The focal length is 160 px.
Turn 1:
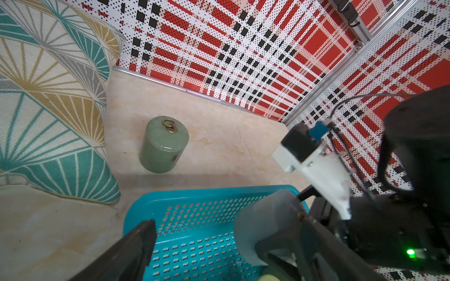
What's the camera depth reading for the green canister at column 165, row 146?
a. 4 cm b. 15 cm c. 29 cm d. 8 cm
c. 29 cm
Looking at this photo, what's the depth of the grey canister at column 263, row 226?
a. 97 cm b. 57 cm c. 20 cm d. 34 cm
c. 20 cm
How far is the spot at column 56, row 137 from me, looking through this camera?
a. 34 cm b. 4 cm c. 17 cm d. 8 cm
c. 17 cm
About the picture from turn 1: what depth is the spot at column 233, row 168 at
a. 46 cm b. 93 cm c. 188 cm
a. 46 cm
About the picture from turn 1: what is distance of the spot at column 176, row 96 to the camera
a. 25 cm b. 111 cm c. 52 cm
c. 52 cm
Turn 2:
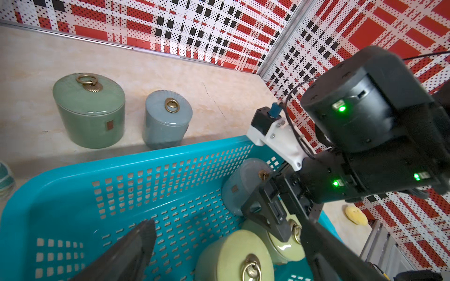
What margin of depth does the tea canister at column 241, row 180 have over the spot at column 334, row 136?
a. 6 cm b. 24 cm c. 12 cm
c. 12 cm
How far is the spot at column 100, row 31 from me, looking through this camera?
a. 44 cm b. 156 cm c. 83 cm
a. 44 cm
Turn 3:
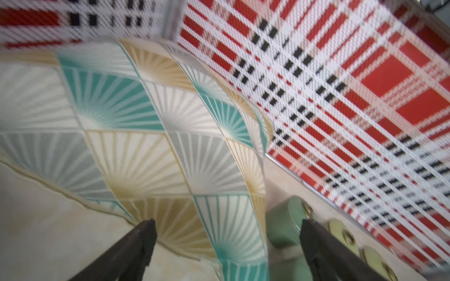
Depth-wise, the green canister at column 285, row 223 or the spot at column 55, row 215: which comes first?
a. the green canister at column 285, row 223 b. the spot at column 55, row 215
b. the spot at column 55, row 215
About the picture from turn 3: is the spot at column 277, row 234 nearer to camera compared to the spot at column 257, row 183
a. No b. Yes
a. No
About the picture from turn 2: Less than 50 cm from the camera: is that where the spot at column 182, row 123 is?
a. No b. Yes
b. Yes
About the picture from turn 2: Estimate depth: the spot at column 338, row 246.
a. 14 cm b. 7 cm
b. 7 cm
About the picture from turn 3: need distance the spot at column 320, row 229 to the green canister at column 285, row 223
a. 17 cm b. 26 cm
b. 26 cm
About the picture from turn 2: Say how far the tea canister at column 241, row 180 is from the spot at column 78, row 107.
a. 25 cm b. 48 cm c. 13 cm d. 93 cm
a. 25 cm
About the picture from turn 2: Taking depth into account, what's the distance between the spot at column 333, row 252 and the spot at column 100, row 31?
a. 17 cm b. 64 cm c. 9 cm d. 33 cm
b. 64 cm
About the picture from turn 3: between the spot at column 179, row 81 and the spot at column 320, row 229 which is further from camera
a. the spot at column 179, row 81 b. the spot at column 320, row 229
a. the spot at column 179, row 81
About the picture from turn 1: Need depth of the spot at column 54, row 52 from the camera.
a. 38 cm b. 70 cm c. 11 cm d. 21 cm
d. 21 cm
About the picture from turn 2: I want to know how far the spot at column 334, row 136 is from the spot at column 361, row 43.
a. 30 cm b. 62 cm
b. 62 cm
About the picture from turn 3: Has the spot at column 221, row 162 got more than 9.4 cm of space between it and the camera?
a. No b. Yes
b. Yes
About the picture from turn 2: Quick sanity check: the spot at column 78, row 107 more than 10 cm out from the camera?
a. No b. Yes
b. Yes
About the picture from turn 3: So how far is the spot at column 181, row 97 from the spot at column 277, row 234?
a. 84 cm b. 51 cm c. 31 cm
c. 31 cm
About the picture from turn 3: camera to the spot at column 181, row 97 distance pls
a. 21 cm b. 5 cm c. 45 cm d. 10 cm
a. 21 cm
